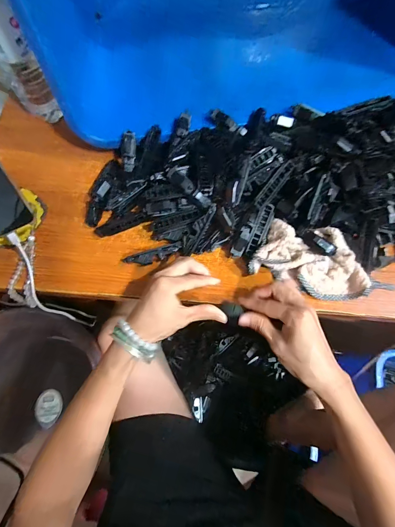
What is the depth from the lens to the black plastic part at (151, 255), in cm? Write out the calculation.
Edge pixels: (123, 262), (181, 245)
True span parallel to the image plane ≈ 8.4 cm
Span in the image = √((181 - 123)² + (262 - 245)²) = 60 px
Focal length ≈ 270 px
Distance = focal length · true span / span in the image = 270 · 8.4 / 60 = 37.8 cm
